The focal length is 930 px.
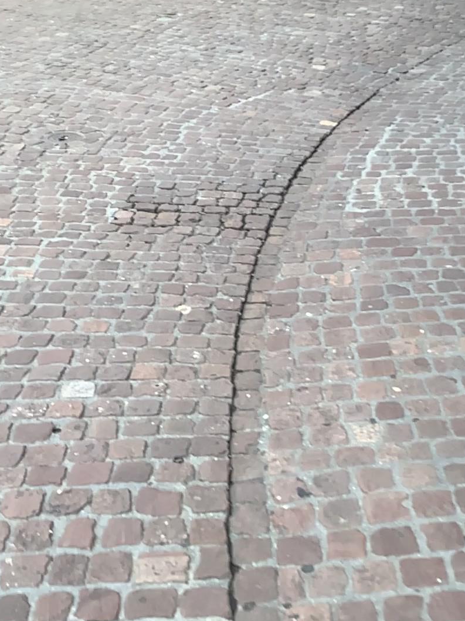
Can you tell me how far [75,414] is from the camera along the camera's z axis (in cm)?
264

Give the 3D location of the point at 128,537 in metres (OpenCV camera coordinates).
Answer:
(-0.24, 0.52, 2.19)

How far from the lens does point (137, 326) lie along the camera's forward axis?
3093 mm

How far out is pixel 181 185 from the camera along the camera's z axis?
4.27 meters

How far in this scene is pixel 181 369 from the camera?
284 centimetres

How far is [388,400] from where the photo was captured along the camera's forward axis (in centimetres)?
260

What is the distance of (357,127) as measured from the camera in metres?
4.93

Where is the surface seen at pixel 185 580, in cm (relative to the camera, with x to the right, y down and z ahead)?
(-10, 59, 207)

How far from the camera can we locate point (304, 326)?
303 cm

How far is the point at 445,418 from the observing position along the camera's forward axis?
249 centimetres

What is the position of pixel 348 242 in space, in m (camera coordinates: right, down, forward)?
(0.45, -0.27, 3.61)

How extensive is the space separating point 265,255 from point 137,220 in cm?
64

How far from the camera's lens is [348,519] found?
7.19ft
